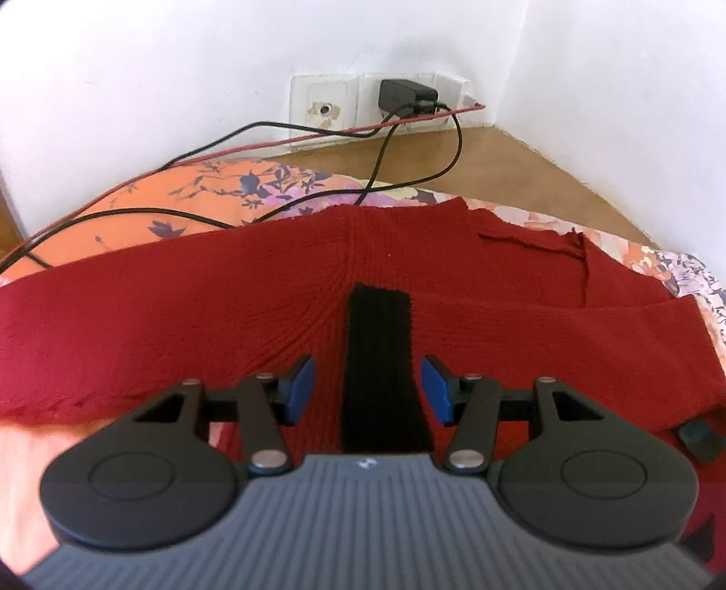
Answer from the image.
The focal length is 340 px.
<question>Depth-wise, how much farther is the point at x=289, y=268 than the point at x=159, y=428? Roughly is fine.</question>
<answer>6 inches</answer>
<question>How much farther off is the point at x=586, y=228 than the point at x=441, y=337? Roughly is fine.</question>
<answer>6 inches</answer>
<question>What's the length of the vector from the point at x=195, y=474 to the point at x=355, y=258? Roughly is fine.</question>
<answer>8 inches</answer>
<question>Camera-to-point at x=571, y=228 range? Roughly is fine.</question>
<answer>13 inches</answer>
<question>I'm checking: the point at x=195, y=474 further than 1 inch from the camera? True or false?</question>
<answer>true</answer>
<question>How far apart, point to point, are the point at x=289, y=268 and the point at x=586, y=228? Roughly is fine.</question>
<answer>14 inches</answer>
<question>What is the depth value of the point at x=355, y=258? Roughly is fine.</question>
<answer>10 inches</answer>
